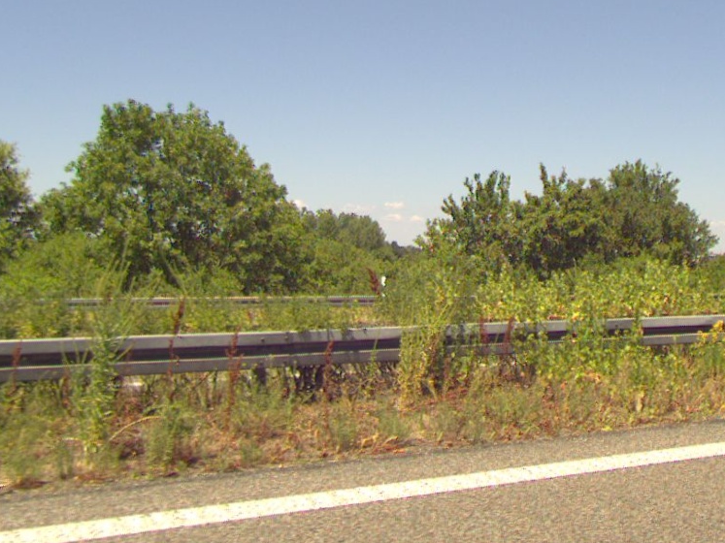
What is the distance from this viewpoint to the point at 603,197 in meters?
41.8

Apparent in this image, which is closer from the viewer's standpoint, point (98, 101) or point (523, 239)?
point (98, 101)

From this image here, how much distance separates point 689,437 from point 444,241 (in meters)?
32.1

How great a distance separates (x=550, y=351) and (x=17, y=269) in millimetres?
25403

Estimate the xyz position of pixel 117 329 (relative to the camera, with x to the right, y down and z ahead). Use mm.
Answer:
(-1636, 370, 6578)

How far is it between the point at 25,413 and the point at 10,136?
31.2 meters

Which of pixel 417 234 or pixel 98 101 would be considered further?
pixel 417 234

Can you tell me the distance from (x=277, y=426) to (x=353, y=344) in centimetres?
140

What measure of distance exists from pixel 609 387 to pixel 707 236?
128ft

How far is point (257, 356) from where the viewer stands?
8.17 meters

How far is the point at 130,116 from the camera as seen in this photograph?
113 feet

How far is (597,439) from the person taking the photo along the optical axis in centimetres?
708

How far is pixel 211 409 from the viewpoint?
7513 millimetres

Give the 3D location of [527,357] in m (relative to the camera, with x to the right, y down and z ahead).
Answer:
(1.67, 0.83, 9.55)

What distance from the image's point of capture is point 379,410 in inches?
291

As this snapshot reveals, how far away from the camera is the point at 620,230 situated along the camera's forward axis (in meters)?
41.9

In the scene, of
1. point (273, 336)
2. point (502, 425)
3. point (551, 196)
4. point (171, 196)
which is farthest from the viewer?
point (551, 196)

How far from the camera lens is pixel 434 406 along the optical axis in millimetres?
8202

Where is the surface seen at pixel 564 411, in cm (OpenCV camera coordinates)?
(173, 115, 812)

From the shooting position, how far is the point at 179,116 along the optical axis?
119 feet

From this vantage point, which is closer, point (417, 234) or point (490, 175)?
point (417, 234)

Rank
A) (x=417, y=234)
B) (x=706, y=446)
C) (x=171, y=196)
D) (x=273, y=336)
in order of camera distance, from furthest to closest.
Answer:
(x=417, y=234) > (x=171, y=196) > (x=273, y=336) > (x=706, y=446)

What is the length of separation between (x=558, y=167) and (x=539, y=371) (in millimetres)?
32822
